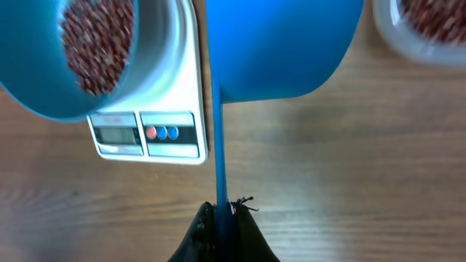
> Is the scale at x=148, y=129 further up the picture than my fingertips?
yep
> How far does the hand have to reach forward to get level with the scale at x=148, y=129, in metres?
0.17 metres
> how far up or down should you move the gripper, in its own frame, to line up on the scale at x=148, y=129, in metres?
0.04 metres down
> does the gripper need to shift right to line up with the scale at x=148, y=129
nope
